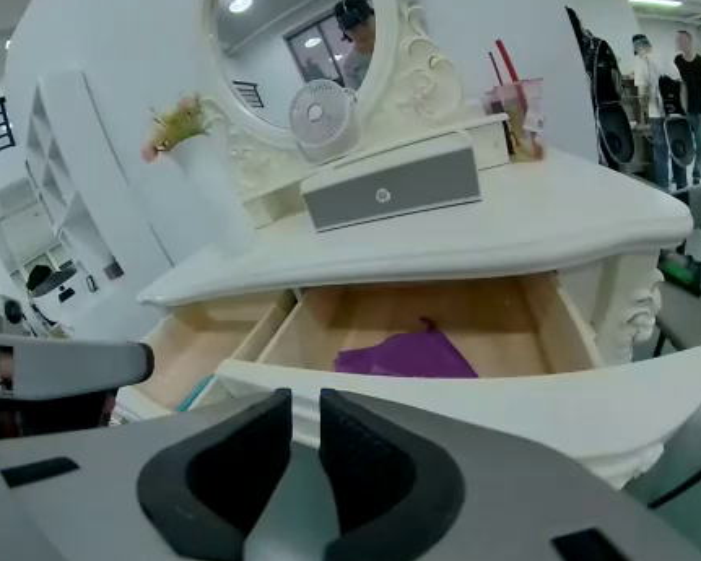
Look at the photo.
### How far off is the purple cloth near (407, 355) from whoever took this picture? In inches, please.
11.9 in

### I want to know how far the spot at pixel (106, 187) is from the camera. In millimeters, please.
771 mm

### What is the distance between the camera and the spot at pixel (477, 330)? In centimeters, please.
31.2 cm

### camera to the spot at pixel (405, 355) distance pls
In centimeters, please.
30.2 cm

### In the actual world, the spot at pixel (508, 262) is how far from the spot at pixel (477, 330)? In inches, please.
5.5 in

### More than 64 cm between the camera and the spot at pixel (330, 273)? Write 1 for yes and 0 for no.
0

